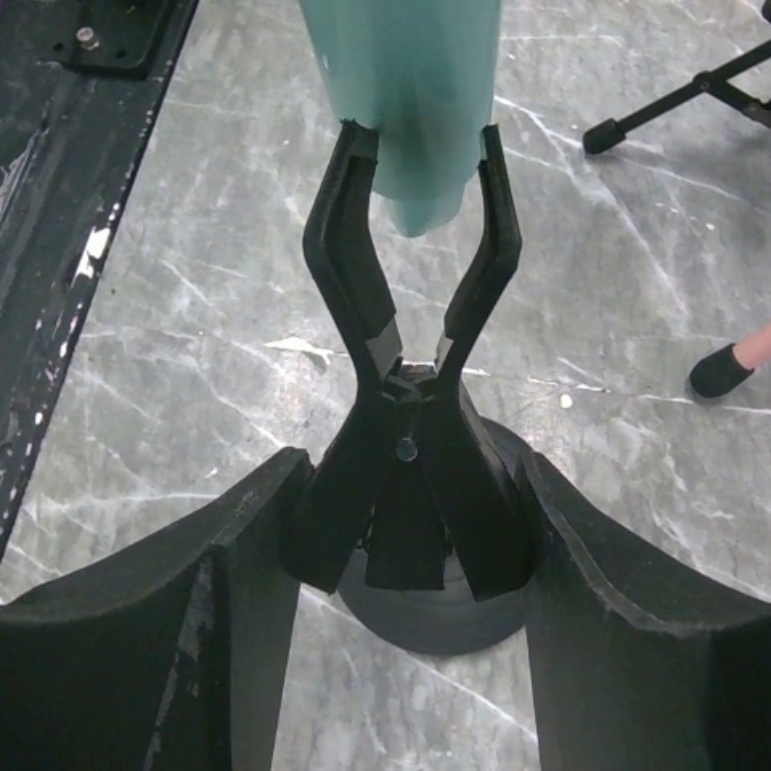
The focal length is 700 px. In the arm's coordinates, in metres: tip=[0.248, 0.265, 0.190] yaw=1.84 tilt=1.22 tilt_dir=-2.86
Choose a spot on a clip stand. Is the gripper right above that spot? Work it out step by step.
Clip stand: pixel (407, 538)
Where the gripper would land: (409, 469)
Error right in the picture ~ 0.000 m
Error up in the picture ~ -0.018 m
Picture right, in the arm's axes = (cos(yaw), sin(yaw)) = (cos(1.84), sin(1.84)) = (-0.266, 0.964)
Picture up, in the arm's axes = (-sin(yaw), cos(yaw)) = (-0.964, -0.266)
Move = error right * picture right + error up * picture up = 0.000 * (-0.266, 0.964) + (-0.018) * (-0.964, -0.266) = (0.017, 0.005) m
Goal = tip + move = (0.248, 0.265) + (0.017, 0.005) = (0.265, 0.270) m
Distance to move = sqrt(0.017**2 + 0.005**2) = 0.018 m
Lined up (within 0.02 m)? 0.018 < 0.02, so yes
